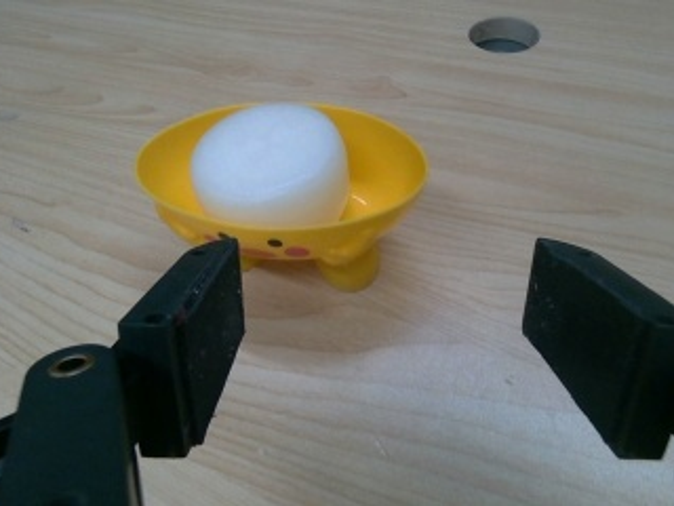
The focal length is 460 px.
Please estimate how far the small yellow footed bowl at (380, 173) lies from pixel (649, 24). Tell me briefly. It comes to 0.262 metres.
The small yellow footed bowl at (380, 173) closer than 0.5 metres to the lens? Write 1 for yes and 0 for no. 1
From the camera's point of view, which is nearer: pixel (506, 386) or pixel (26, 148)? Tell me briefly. Pixel (506, 386), by the look of it.
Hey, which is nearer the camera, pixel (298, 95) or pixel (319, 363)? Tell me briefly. Pixel (319, 363) is the nearer one.
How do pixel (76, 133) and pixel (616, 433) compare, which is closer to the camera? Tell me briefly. Pixel (616, 433), I think.
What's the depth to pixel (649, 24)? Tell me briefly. About 0.318 metres.
